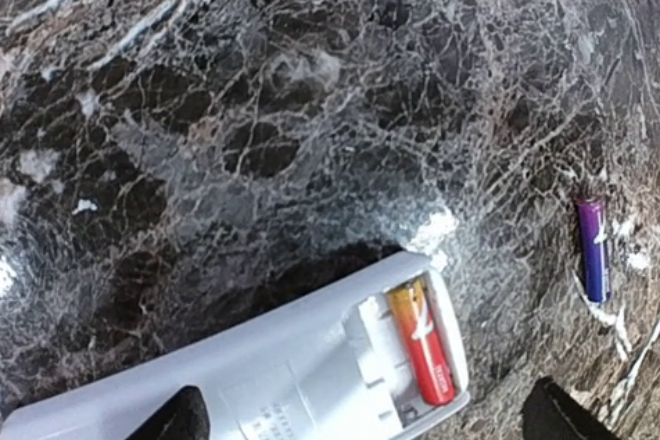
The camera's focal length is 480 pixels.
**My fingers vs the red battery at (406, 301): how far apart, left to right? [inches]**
0.4 inches right

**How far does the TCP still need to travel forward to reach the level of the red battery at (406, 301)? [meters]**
0.035 meters

